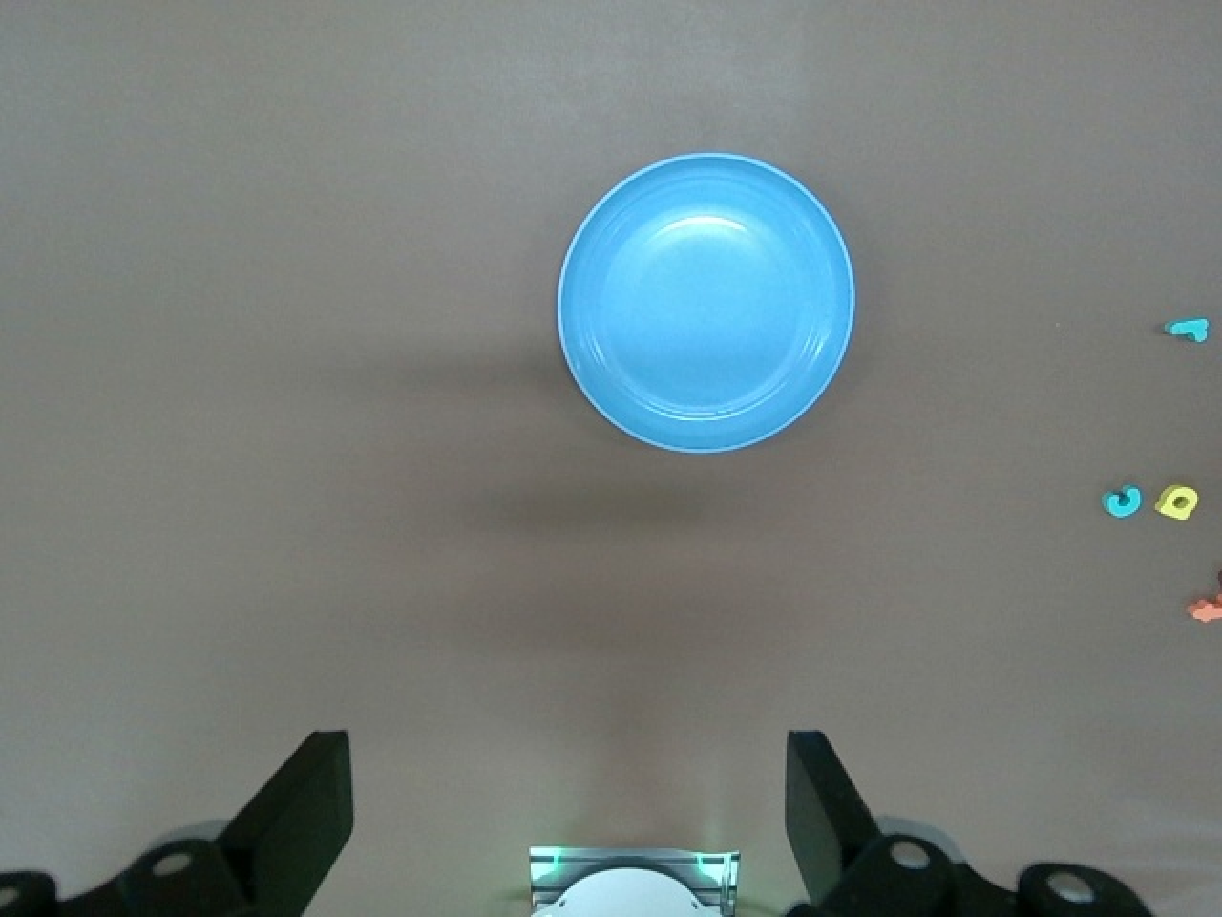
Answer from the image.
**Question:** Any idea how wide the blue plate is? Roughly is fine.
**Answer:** My estimate is 8 inches.

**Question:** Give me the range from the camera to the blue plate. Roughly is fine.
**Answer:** Estimated at 20 inches.

